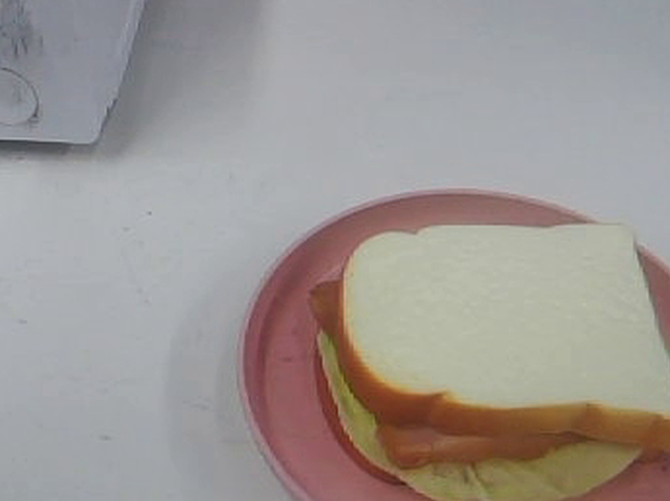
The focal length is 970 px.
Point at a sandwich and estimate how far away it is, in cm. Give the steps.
Position in the image: (498, 362)
Opposite edges: (320, 384), (664, 343)
Size in pixels = √((664 - 320)² + (384 - 343)²) = 346 px
Real size ≈ 13.9 cm
Distance from the camera = focal length · real size / size in pixels = 970 · 13.9 / 346 = 39.0 cm
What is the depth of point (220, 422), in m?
0.430
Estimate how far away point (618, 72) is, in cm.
60.3
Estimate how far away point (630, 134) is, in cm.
56.3
